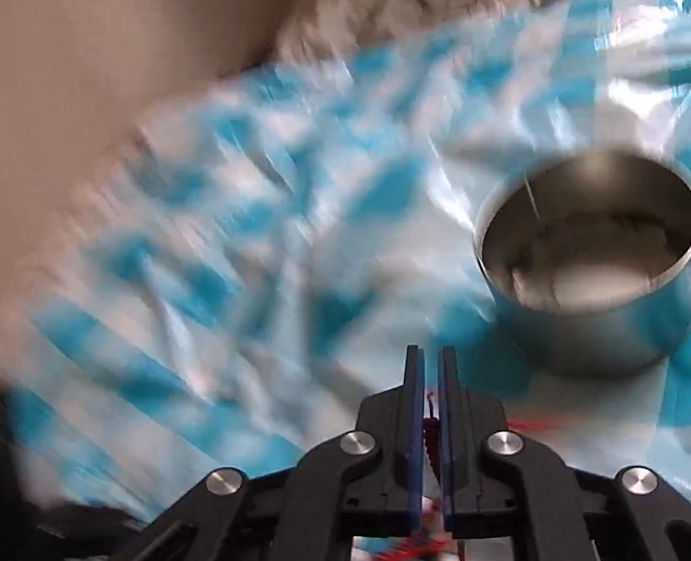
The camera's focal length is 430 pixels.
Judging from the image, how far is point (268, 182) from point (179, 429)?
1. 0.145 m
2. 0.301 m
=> 2
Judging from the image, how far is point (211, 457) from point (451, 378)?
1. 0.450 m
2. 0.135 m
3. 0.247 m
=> 3
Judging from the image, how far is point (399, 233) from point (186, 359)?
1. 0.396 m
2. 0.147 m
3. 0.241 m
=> 3
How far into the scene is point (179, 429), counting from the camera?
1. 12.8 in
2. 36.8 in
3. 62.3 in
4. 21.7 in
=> 1
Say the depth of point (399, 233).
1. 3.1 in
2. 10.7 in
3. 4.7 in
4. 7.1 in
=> 2
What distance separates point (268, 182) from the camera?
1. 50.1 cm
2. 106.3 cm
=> 1
